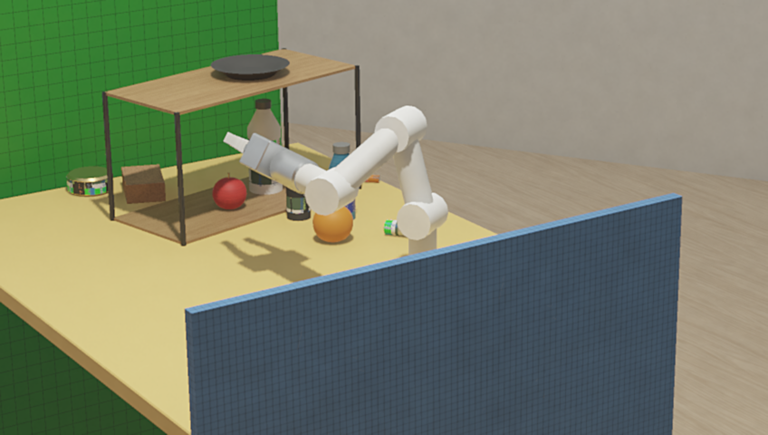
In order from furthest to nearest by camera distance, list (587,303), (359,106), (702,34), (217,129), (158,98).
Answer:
(702,34)
(217,129)
(359,106)
(158,98)
(587,303)

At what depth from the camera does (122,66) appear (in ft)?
11.635

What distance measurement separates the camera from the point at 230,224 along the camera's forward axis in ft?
10.576

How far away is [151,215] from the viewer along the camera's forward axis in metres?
3.275

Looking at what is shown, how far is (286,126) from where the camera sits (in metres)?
3.520

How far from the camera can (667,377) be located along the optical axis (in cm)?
284.8

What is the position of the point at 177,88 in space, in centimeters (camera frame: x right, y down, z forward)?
(-35.8, -22.4, 321.0)

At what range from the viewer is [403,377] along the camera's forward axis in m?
2.558

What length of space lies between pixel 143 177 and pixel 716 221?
8.538 feet

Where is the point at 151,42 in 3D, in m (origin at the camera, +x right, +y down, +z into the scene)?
(-0.449, -0.339, 3.566)

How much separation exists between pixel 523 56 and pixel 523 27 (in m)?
0.099

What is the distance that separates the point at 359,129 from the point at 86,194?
515 mm

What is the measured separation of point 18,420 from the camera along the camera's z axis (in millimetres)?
3627

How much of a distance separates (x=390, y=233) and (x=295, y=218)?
189 millimetres

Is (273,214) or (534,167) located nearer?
(273,214)

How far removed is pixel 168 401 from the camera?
2.535m

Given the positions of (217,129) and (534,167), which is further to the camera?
(534,167)
